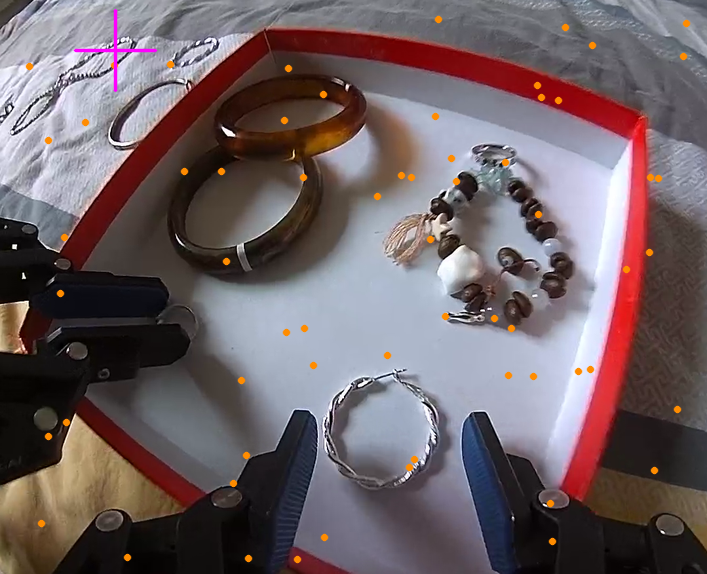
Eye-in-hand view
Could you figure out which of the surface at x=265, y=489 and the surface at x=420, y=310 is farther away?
the surface at x=420, y=310

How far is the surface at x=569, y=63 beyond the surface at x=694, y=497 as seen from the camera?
approx. 12.0 centimetres

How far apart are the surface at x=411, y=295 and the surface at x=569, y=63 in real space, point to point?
approx. 21.1 centimetres

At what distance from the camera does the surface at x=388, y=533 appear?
approx. 11.1 centimetres

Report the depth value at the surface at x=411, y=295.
approx. 14.9 centimetres

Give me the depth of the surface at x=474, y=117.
approx. 18.5 centimetres

